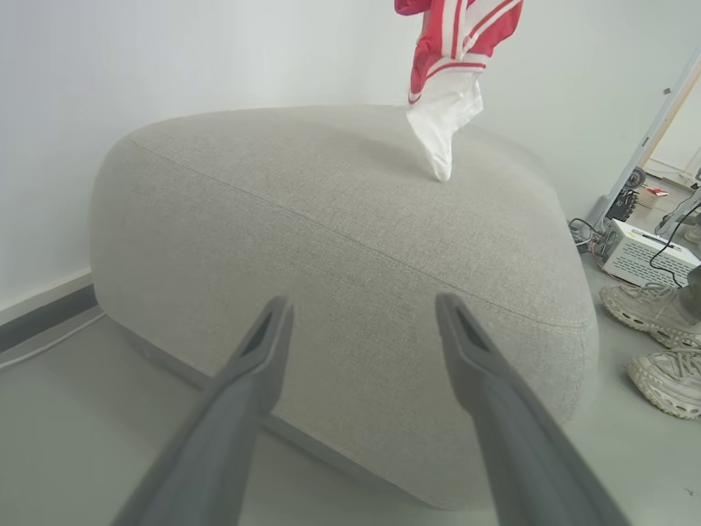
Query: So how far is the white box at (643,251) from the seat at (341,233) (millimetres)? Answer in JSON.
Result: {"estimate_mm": 1345}
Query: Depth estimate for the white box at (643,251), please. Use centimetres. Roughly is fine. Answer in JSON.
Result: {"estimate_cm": 117}
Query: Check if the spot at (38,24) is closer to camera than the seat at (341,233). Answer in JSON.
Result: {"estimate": false}
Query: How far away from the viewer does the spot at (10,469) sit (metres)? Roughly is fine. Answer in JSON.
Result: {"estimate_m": 0.38}
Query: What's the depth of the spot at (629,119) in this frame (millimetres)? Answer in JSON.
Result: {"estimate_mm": 1258}
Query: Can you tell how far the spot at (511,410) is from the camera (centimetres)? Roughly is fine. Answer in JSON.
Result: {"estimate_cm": 6}
